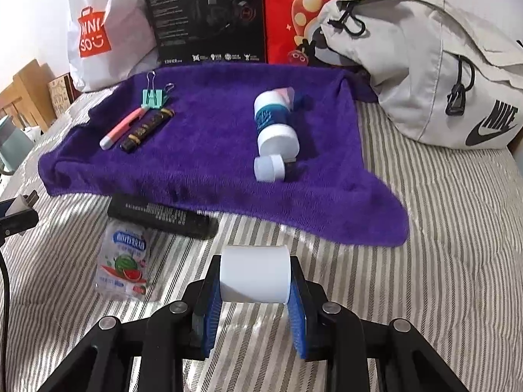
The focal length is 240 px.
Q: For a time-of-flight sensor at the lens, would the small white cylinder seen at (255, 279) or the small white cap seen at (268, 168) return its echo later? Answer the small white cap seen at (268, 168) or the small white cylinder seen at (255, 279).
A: The small white cap.
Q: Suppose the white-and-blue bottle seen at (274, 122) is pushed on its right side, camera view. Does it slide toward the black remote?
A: Yes.
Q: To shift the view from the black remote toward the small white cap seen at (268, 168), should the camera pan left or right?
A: Right.
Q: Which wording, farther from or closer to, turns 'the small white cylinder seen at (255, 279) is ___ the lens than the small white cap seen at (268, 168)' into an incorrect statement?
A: Farther from.
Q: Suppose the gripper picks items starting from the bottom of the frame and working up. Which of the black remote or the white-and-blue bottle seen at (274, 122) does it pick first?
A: The black remote.
